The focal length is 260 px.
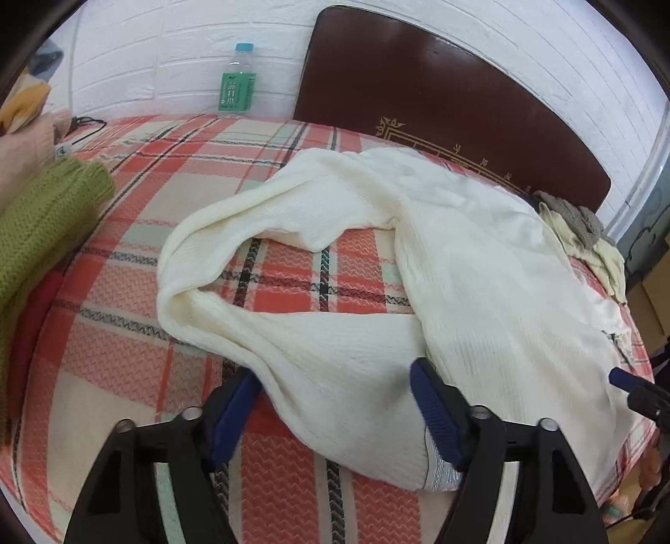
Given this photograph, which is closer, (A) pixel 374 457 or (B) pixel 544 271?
(A) pixel 374 457

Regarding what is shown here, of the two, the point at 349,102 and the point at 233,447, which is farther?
the point at 349,102

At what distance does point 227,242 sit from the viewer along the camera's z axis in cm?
14.2

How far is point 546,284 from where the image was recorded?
22.5 centimetres

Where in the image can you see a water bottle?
[238,80]

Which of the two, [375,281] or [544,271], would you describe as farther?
[544,271]

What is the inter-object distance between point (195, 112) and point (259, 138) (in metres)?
0.25

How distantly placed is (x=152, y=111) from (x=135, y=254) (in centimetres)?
46.8

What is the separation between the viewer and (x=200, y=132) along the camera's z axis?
0.891 ft

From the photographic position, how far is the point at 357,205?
0.700 ft

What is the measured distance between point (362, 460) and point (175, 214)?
206 mm

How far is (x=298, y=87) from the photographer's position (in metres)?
0.34

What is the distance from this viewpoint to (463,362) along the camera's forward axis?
0.13 m

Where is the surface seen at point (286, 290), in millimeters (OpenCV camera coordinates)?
(-29, -1, 150)

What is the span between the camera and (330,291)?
15.7cm

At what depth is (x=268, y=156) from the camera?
25.0 cm

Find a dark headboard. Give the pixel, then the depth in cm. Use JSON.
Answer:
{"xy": [419, 84], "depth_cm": 32.2}

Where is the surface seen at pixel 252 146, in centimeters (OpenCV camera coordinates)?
(-9.9, -17.5, 26.3)

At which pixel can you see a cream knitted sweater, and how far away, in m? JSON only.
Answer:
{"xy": [461, 260], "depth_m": 0.197}

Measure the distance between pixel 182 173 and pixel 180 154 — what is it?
5.3 centimetres
